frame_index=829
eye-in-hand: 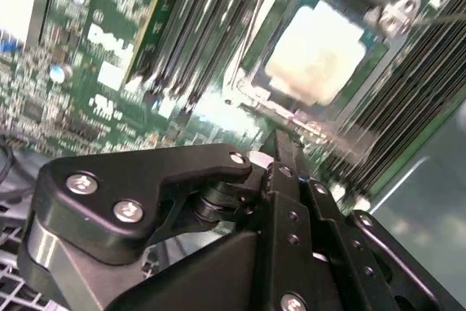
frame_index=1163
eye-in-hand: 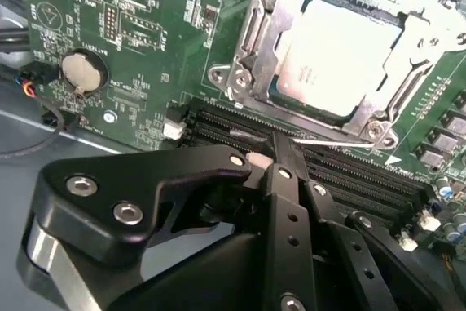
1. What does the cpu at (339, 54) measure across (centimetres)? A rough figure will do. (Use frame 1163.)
Around 4 centimeters across.
